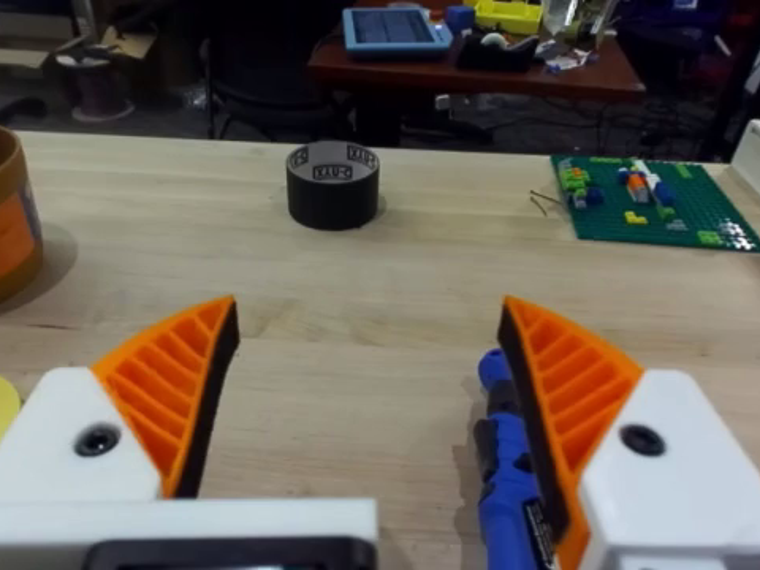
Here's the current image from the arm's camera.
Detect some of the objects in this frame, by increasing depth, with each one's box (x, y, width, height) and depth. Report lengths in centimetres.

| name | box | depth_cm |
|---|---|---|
| blue power tool | [473, 348, 81, 222] | 26.0 |
| black tape roll | [287, 141, 91, 89] | 49.1 |
| blue tablet | [342, 8, 111, 52] | 127.2 |
| black chair | [203, 0, 149, 141] | 178.6 |
| cardboard box | [100, 27, 57, 33] | 294.9 |
| black chair | [616, 0, 112, 95] | 324.8 |

